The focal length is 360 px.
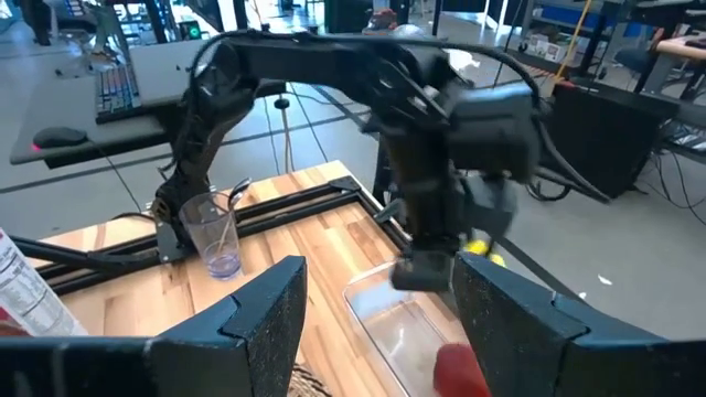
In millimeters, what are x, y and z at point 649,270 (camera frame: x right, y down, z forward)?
(1476, 346, 1746)

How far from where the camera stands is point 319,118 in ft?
10.431

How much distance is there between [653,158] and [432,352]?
2800mm

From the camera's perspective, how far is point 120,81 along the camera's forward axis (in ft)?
3.991

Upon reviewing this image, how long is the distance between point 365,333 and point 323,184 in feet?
1.301

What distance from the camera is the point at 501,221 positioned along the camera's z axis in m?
0.342

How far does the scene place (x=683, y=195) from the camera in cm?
221.0

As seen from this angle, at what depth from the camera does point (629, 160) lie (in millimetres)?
2031

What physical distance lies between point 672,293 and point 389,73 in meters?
2.060

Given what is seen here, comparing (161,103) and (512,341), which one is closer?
(512,341)

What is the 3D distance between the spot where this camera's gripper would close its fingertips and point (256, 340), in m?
0.053

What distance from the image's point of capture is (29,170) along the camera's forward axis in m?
2.444

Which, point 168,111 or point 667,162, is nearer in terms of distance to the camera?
point 168,111

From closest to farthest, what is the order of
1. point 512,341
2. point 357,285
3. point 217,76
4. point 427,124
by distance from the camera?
point 512,341
point 427,124
point 217,76
point 357,285

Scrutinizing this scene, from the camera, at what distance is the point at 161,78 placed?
3.506 ft

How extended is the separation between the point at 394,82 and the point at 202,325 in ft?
0.862

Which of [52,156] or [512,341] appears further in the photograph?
[52,156]

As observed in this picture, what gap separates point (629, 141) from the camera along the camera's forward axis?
199.5 cm

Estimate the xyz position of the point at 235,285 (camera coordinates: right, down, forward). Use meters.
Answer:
(-0.208, 0.152, 0.646)

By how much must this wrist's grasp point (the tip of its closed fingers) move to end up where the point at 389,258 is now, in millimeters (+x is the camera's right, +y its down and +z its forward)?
(67, 94, 588)

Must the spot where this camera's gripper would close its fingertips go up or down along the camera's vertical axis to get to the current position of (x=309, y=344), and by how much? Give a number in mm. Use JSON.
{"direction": "down", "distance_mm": 205}

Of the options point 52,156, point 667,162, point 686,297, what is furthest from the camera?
point 667,162

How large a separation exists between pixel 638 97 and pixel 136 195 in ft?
9.975

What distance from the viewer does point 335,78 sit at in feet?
1.044

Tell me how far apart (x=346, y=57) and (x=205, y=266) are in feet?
1.616

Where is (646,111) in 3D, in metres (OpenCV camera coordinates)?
(1.582, -0.474, 1.885)

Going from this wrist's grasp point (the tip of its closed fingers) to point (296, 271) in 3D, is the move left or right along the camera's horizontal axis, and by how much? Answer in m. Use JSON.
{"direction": "left", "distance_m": 0.024}
